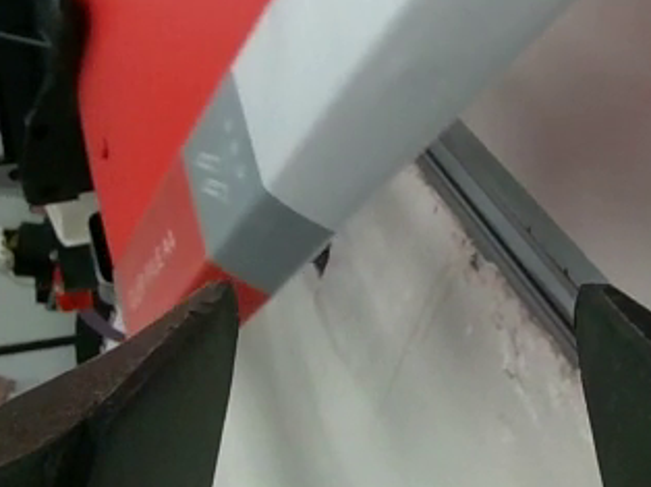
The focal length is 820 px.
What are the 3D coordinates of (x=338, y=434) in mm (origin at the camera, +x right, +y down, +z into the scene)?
(10, 121, 534)

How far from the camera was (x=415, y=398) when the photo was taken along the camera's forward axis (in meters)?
0.458

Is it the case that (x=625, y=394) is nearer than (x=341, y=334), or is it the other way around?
(x=625, y=394)

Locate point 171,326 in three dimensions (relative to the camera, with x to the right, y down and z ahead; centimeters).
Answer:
(-2.2, 1.2, 12.4)

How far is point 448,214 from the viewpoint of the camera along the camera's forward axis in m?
0.449

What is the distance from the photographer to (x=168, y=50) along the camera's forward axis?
0.239 meters

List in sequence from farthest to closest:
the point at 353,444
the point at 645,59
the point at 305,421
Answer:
the point at 305,421 > the point at 353,444 > the point at 645,59

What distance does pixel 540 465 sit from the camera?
0.363m

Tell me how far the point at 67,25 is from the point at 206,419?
22.1cm

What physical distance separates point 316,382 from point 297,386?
0.101ft

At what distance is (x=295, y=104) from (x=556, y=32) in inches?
10.08

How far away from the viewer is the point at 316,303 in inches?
23.01

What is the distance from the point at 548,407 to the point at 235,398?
0.382 m

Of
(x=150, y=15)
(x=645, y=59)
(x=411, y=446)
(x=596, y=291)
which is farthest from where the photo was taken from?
(x=411, y=446)

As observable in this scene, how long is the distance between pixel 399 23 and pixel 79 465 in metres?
0.093

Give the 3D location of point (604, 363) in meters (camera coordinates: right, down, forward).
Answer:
(0.043, 0.019, 0.125)

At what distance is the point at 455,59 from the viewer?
0.149 meters

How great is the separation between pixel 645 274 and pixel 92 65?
233 millimetres

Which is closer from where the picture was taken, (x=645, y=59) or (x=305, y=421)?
(x=645, y=59)

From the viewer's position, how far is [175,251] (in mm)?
246

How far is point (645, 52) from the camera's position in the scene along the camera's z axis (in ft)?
1.098

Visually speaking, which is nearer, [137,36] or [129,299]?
[137,36]

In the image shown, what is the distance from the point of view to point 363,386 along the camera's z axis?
1.675 feet
